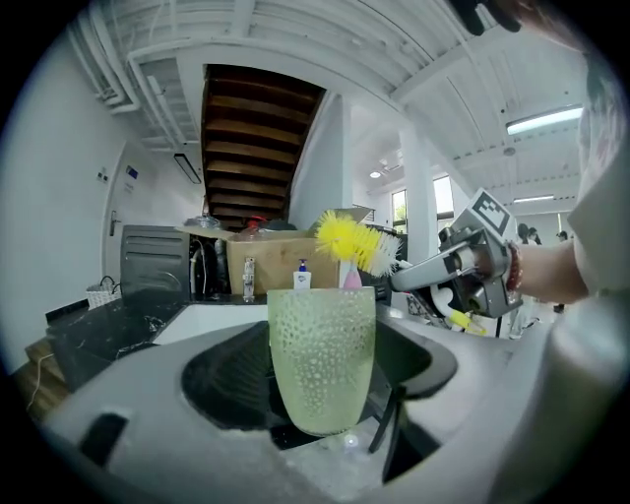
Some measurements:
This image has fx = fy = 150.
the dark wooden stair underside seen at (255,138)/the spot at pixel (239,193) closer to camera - The dark wooden stair underside seen at (255,138)
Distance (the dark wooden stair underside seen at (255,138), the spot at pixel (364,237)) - 2.11 m
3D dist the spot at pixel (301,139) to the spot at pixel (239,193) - 1.26 m
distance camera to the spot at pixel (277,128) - 1.55 m
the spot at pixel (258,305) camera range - 0.53 m
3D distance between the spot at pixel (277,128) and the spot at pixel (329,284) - 2.00 m
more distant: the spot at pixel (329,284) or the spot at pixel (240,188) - The spot at pixel (240,188)
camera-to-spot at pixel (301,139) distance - 1.66 m
